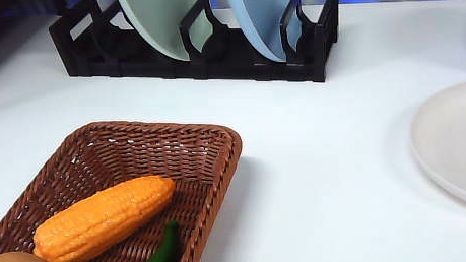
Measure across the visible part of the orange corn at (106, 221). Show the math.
Real size ≈ 4.7 cm
Endpoints: (92, 196), (118, 242)
Size in the image = sqrt((118 - 92)^2 + (242 - 196)^2) = 53 px
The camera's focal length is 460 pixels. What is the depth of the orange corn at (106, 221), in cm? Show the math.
Depth = focal length * real size / size in the image = 460 * 4.7 / 53 = 40.8 cm
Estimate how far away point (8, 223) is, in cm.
40.7
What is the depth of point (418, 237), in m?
0.405
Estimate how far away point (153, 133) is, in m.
0.472
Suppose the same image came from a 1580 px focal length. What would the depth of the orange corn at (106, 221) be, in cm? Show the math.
Depth = focal length * real size / size in the image = 1580 * 4.7 / 53 = 140.1 cm
